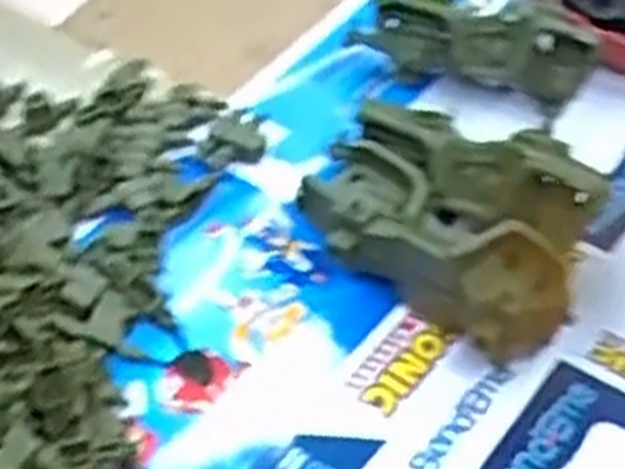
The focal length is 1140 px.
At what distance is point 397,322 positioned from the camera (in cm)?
71.8

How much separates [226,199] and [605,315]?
0.265 metres

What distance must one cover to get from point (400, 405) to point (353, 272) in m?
0.103

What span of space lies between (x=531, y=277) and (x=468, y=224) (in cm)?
7.8

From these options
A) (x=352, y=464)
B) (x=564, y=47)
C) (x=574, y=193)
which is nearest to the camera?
(x=352, y=464)

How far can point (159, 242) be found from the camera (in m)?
0.730

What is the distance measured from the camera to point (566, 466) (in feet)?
2.170

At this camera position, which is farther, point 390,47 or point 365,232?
point 390,47

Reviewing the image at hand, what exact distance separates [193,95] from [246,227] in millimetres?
126

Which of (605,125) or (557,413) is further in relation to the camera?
(605,125)

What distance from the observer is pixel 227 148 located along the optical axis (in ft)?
2.637

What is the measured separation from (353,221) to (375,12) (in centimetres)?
20.5

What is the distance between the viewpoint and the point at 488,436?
0.662m

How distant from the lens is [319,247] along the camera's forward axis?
2.469 ft

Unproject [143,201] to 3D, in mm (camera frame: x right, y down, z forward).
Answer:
(-111, -22, 751)

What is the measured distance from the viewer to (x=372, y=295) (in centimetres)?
73.3

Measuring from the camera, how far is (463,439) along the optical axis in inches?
26.05

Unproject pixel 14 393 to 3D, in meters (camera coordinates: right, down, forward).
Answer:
(-0.155, 0.083, 0.588)

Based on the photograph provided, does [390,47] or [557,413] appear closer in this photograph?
[557,413]

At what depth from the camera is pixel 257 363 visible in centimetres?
70.1

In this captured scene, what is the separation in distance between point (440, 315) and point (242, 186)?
0.589ft

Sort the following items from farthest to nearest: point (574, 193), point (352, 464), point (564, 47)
point (564, 47) > point (574, 193) > point (352, 464)

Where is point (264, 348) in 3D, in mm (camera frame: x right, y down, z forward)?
(-30, 71, 706)
